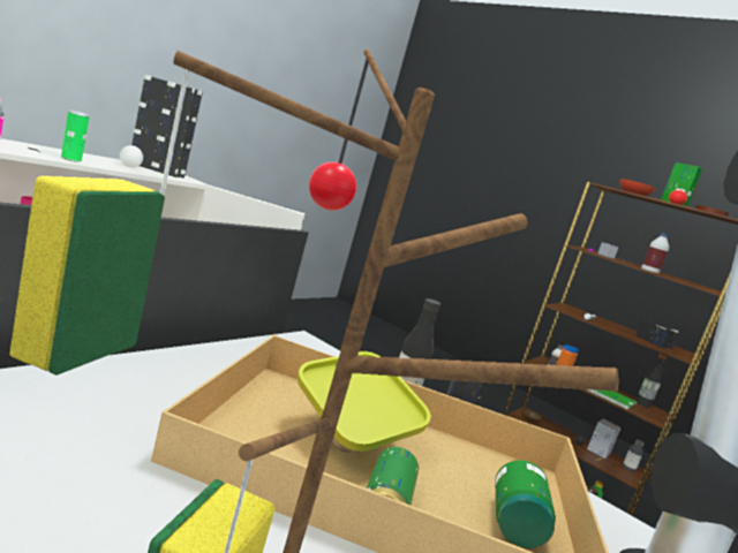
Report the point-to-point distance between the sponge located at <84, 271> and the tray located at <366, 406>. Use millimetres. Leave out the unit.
643
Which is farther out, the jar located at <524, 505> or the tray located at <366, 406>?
tray
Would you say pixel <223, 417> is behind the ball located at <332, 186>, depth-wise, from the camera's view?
yep
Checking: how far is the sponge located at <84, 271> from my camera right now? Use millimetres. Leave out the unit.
322
